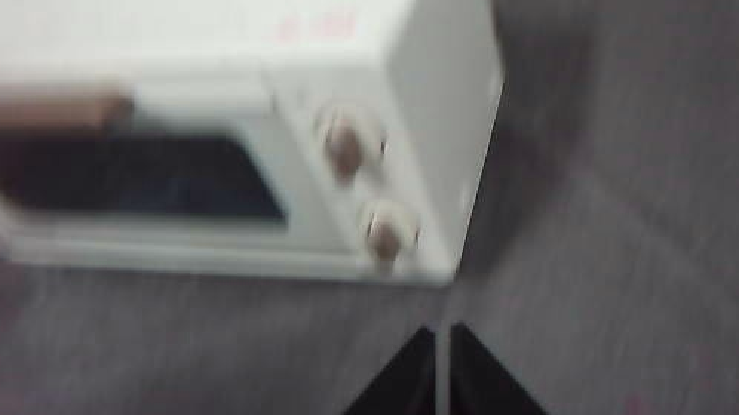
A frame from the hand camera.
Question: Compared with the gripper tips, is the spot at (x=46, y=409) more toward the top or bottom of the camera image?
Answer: Bottom.

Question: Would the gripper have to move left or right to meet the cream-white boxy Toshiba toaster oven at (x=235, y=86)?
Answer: Left.

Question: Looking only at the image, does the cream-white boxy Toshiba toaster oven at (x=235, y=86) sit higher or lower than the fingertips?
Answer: Higher.

